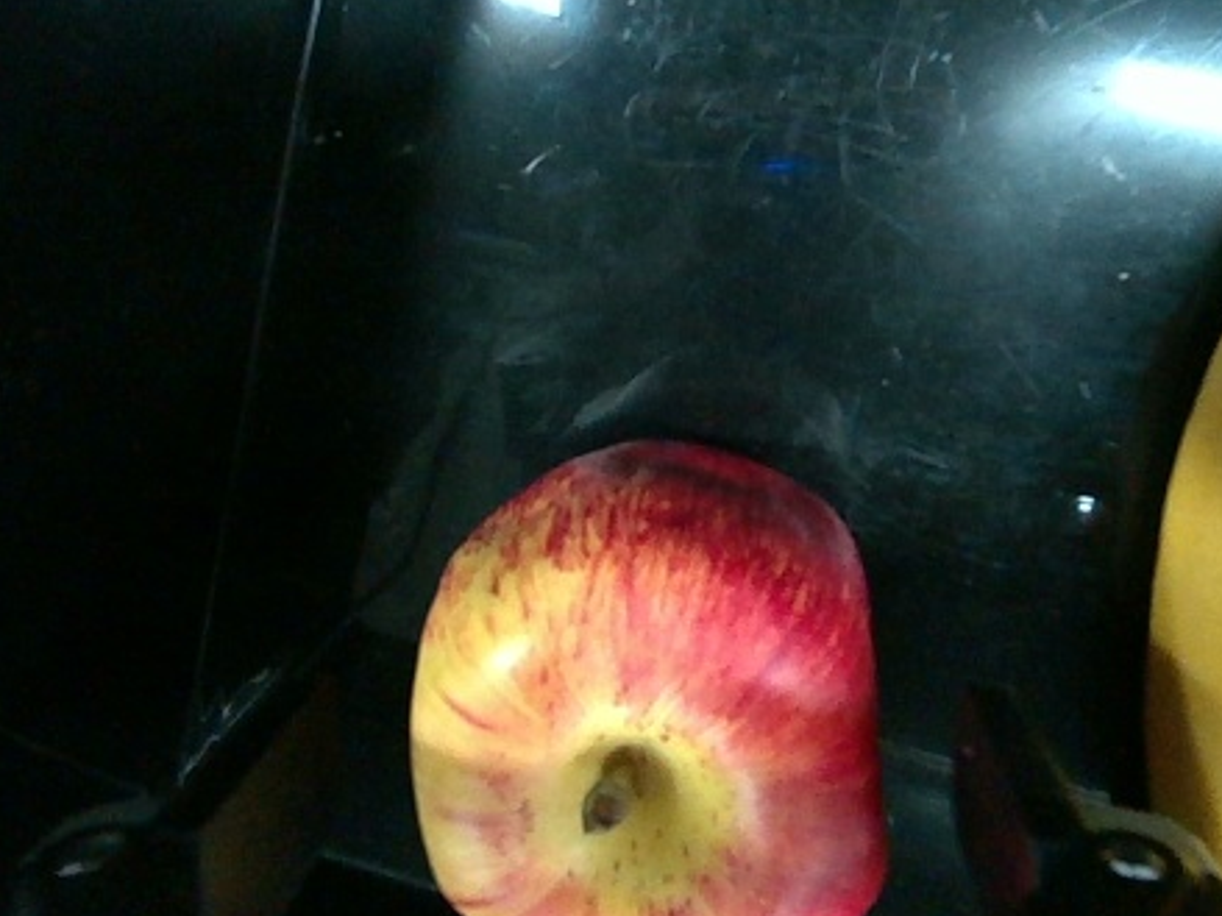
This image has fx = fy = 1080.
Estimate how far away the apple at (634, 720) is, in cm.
13.6
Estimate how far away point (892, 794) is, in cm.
19.8
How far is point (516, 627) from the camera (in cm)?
13.0
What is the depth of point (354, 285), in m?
0.19
